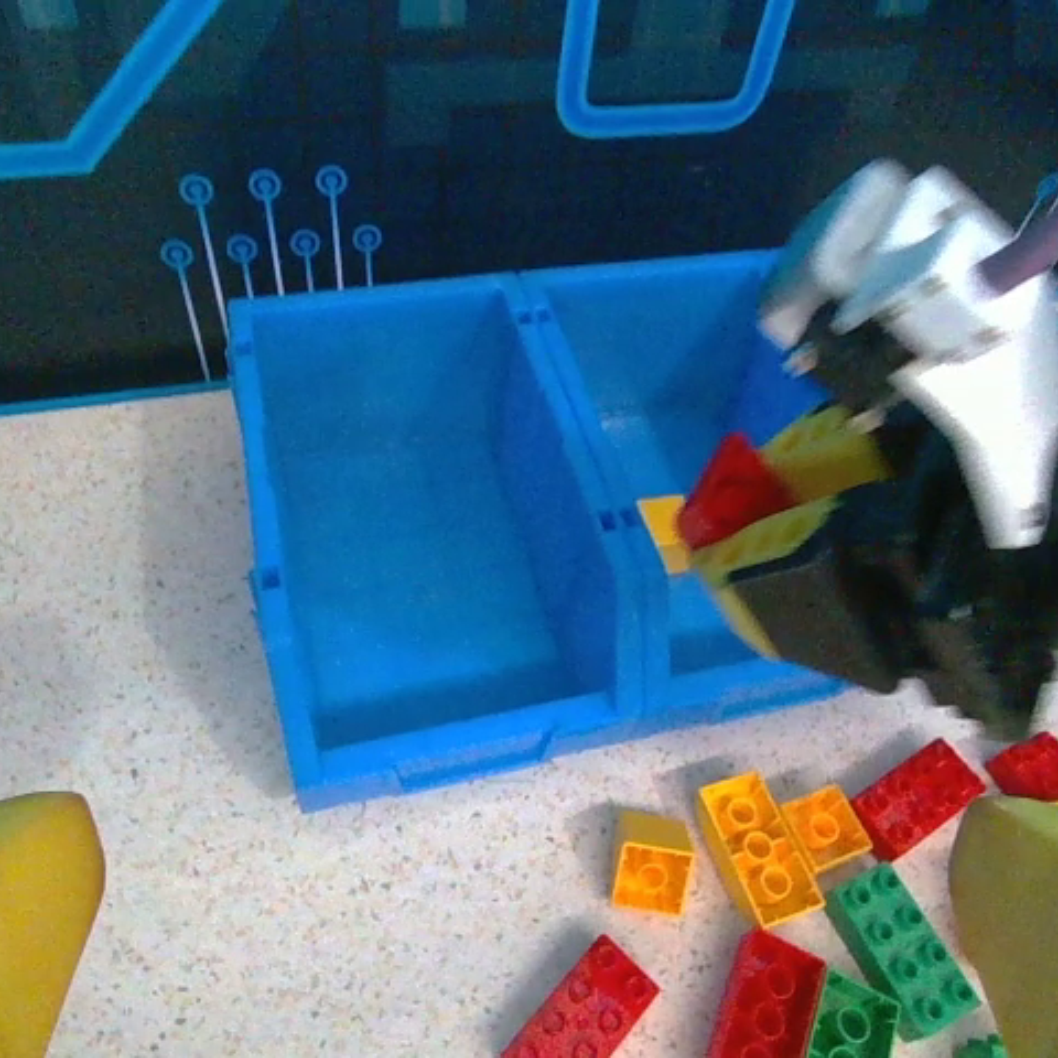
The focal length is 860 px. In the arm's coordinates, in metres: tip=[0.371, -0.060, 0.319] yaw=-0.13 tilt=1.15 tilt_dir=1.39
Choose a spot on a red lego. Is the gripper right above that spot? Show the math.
Red lego: at (605, 992)
Where the gripper would land: below the image
Offset right in the image ≈ 0.066 m
Offset up in the image ≈ 0.037 m
Image right, in the arm's axes = (cos(yaw), sin(yaw)) = (cos(-0.13), sin(-0.13)) = (0.992, -0.130)
Image up, in the arm's axes = (-sin(yaw), cos(yaw)) = (0.130, 0.992)
Move = offset right × image right + offset up × image up = 0.066 × (0.992, -0.130) + 0.037 × (0.130, 0.992) = (0.070, 0.028) m
New position = tip + move = (0.371, -0.060) + (0.070, 0.028) = (0.441, -0.032) m
Distance to move = √(0.070² + 0.028²) = 0.075 m
Lined up (within 0.02 m)? 0.075 ≥ 0.02, so no
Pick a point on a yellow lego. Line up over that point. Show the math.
Yellow lego: at (653, 847)
Where the gripper would land: below the image
Offset right in the image ≈ 0.088 m
Offset up in the image ≈ 0.092 m
Image right, in the arm's axes = (cos(yaw), sin(yaw)) = (cos(-0.13), sin(-0.13)) = (0.992, -0.130)
Image up, in the arm's axes = (-sin(yaw), cos(yaw)) = (0.130, 0.992)
Move = offset right × image right + offset up × image up = 0.088 × (0.992, -0.130) + 0.092 × (0.130, 0.992) = (0.099, 0.080) m
New position = tip + move = (0.371, -0.060) + (0.099, 0.080) = (0.470, 0.020) m
Distance to move = √(0.099² + 0.080²) = 0.127 m
Lined up before the move (within 0.02 m)? 0.127 ≥ 0.02, so no
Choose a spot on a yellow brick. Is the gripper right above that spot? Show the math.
Yellow brick: at (765, 876)
Where the gripper would land: below the image
Offset right in the image ≈ 0.141 m
Offset up in the image ≈ 0.086 m
Image right, in the arm's axes = (cos(yaw), sin(yaw)) = (cos(-0.13), sin(-0.13)) = (0.992, -0.130)
Image up, in the arm's axes = (-sin(yaw), cos(yaw)) = (0.130, 0.992)
Move = offset right × image right + offset up × image up = 0.141 × (0.992, -0.130) + 0.086 × (0.130, 0.992) = (0.151, 0.067) m
New position = tip + move = (0.371, -0.060) + (0.151, 0.067) = (0.522, 0.007) m
Distance to move = √(0.151² + 0.067²) = 0.165 m
Lined up (within 0.02 m)? 0.165 ≥ 0.02, so no
